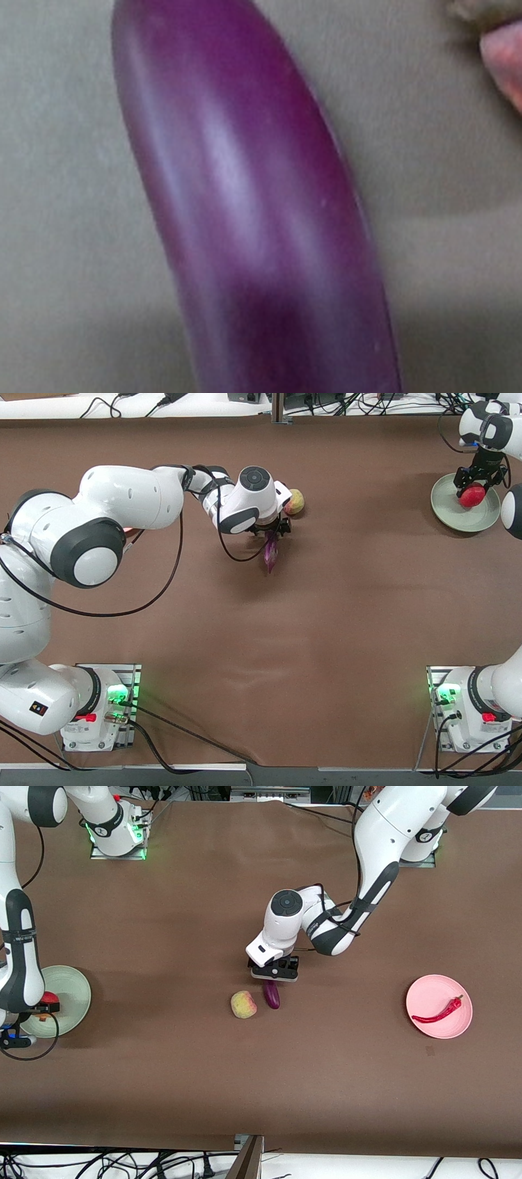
### Which is nearest the camera out of point x=473, y=226 and the eggplant near x=274, y=319? Tell me briefly.
The eggplant near x=274, y=319.

### Next, the distance between the eggplant near x=274, y=319 and point x=311, y=383. (Unit: inches) Tell me briefly.
Around 0.5 inches, point to point.

### How much distance separates the camera from point x=311, y=383, in inches? Tell me briefly.
About 4.8 inches.

### What's the depth of point x=160, y=307 in this frame, in inches? Tell me briefly.
6.2 inches, roughly.

### Estimate the distance that separates point x=473, y=226 and point x=299, y=180. (Unit: inches) Tell me briefly.
Estimated: 2.1 inches.

